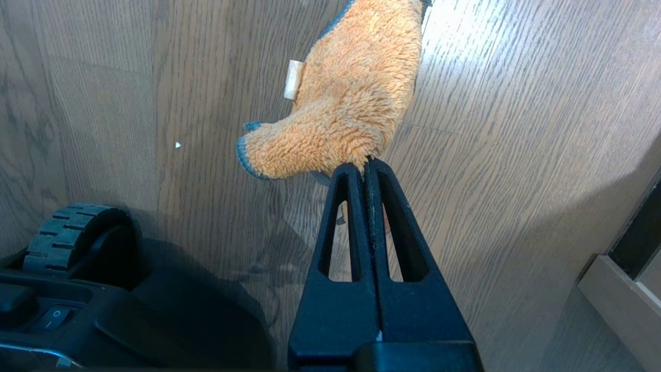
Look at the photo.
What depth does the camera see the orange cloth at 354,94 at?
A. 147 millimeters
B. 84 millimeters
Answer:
A
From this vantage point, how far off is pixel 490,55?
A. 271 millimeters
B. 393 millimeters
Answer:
B
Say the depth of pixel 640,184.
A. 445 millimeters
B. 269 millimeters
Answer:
A
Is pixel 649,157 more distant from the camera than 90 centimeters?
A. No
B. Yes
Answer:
A
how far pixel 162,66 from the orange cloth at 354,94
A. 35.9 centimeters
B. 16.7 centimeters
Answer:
A
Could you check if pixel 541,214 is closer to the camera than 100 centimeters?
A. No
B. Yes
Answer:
B
